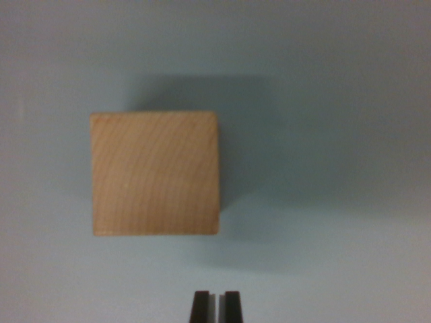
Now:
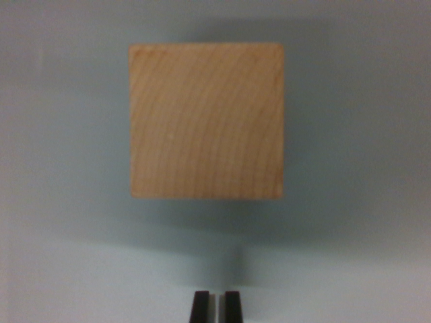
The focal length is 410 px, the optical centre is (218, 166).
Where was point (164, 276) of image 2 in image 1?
[131, 294]
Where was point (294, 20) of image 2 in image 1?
[235, 76]
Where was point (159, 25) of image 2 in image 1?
[121, 81]
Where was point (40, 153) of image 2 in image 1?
[20, 192]
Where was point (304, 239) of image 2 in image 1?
[249, 259]
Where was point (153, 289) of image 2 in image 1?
[122, 305]
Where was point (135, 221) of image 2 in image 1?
[105, 247]
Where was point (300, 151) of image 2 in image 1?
[243, 185]
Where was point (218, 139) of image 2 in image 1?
[165, 188]
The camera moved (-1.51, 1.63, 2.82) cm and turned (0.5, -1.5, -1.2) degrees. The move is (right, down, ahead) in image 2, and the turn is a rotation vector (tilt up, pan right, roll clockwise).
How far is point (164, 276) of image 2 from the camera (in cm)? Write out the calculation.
Match in image 1: (131, 294)
Lens distortion: small
With the camera's turn undone = (131, 294) rotated by (-0.5, 1.5, 1.2) degrees = (139, 296)
Disparity in x = 139 − 164 = -25 px
Pixels from centre = 139 − 218 = -79 px
Depth = (focal length × move right − pixels from centre × move ahead) / disparity = (410 × (-1.51) − (-79) × 2.82) / (-25) = (-619.1 − (-222.78)) / (-25) = -396.32 / (-25) = 15.9 cm
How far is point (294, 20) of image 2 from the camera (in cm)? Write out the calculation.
Match in image 1: (235, 76)
Lens distortion: small
With the camera's turn undone = (235, 76) rotated by (-0.5, 1.5, 1.2) degrees = (248, 80)
Disparity in y = 80 − 20 = 60 px
Pixels from centre = 80 − 166 = -86 px
Depth = (focal length × move down − pixels from centre × move ahead) / disparity = (410 × 1.63 − (-86) × 2.82) / 60 = (668.3 − (-242.52)) / 60 = 910.82 / 60 = 15.2 cm
